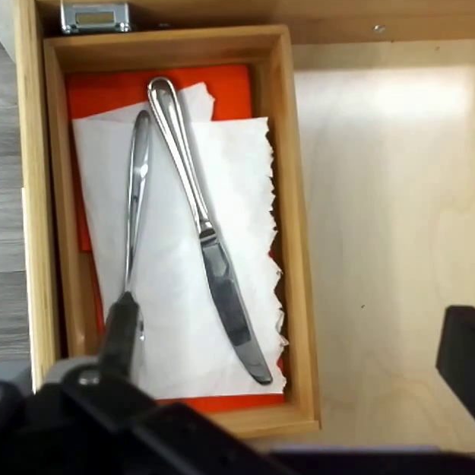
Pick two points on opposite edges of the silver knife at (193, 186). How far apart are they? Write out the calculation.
Actual size ~ 22.3 cm
Edge pixels: (158, 78), (256, 380)
Apparent size = sqrt((256 - 158)**2 + (380 - 78)**2) = 318 px
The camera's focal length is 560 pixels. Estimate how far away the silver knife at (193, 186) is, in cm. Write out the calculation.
Depth = focal length * actual size / apparent size = 560 * 22.3 / 318 = 39.3 cm
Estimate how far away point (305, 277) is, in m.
0.351
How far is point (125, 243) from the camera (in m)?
0.386
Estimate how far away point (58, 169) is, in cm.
34.1
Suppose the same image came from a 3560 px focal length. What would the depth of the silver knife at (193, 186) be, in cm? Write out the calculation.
Depth = focal length * actual size / apparent size = 3560 * 22.3 / 318 = 249.6 cm
